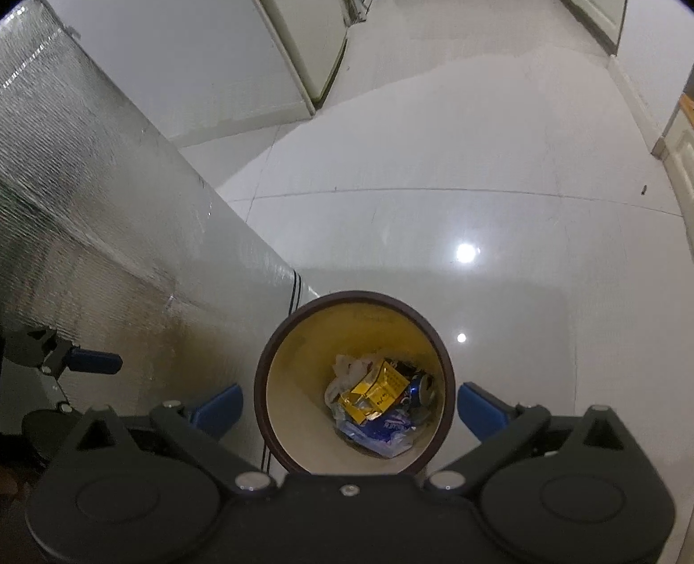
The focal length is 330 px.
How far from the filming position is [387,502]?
0.160 ft

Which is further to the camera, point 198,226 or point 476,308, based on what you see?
point 476,308

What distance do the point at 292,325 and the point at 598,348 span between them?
0.578 m

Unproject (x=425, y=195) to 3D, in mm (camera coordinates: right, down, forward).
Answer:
(180, -202, 739)

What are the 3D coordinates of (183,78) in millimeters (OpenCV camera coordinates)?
(-505, -641, 799)

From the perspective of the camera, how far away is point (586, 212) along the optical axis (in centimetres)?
61.1

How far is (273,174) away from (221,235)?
504 millimetres

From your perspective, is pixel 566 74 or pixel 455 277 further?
pixel 566 74

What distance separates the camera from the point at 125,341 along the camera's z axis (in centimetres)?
29.3

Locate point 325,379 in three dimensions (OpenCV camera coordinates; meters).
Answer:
(-0.038, 0.169, 0.559)

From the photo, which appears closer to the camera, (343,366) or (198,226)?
(198,226)

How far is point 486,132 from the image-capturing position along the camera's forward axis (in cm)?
76.2

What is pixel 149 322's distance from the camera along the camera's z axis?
1.071 feet

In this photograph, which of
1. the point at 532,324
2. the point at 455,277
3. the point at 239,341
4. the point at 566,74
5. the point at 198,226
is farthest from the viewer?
the point at 566,74

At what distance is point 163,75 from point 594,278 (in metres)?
1.288

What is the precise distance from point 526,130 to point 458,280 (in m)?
0.492

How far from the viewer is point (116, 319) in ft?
0.926

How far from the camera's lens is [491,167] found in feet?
2.359

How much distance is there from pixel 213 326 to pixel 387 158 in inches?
23.85

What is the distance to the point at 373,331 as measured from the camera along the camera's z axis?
0.498 meters

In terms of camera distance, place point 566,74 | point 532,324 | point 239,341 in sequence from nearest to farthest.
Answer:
point 239,341 < point 532,324 < point 566,74

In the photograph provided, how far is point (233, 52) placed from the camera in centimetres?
72.2

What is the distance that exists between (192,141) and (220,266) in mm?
905
